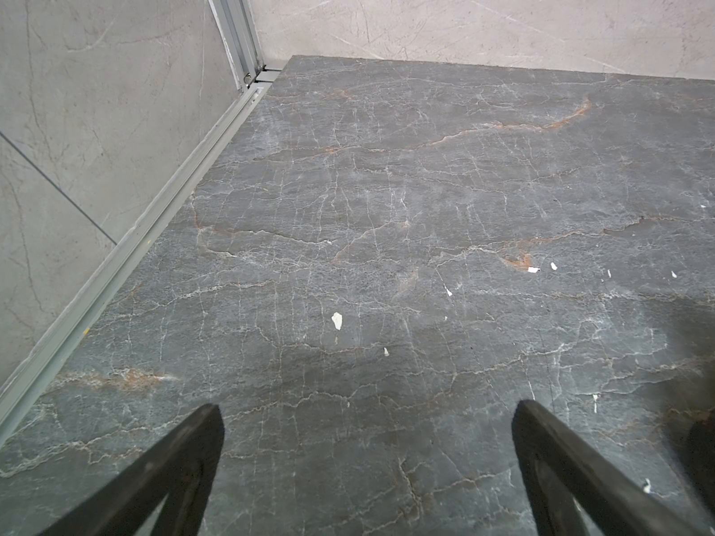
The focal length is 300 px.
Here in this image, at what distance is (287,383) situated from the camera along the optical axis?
16.7cm

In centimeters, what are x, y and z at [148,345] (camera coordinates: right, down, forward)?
(-12.5, 4.3, 18.7)

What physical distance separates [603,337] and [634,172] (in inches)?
6.18

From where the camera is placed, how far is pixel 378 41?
14.16 inches

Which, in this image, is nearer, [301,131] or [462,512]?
[462,512]

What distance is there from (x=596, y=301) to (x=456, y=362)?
0.316ft

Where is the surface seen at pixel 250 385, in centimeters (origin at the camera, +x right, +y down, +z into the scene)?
(-5.8, 6.0, 16.9)

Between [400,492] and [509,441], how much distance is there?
0.184ft

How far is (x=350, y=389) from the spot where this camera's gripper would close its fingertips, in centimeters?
6.8

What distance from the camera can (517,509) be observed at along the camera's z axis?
0.427 feet

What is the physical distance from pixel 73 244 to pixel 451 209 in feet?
0.975

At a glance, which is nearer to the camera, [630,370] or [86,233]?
[630,370]

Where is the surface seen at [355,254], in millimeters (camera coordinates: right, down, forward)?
(-1, -9, 210)

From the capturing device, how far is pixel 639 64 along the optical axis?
0.317 meters

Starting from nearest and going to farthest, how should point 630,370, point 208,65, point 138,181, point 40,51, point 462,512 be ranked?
1. point 462,512
2. point 630,370
3. point 40,51
4. point 138,181
5. point 208,65

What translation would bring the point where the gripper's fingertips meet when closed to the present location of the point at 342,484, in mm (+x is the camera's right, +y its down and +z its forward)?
(-10, 44, 45)

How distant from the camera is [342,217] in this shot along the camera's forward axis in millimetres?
230

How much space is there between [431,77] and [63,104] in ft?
1.126

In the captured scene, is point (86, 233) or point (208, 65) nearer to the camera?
point (86, 233)

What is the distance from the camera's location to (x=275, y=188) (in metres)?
0.257

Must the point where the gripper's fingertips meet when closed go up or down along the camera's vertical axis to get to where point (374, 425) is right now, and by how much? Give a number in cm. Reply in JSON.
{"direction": "down", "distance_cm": 2.6}

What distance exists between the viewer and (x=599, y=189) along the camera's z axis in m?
0.228

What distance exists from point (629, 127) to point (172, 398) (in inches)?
16.46

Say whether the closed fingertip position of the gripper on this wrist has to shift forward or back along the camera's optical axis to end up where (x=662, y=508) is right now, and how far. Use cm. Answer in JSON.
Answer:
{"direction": "back", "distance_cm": 4.0}

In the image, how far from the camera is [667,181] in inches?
8.98

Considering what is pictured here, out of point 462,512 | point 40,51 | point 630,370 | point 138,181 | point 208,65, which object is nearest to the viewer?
point 462,512

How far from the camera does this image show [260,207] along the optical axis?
245mm
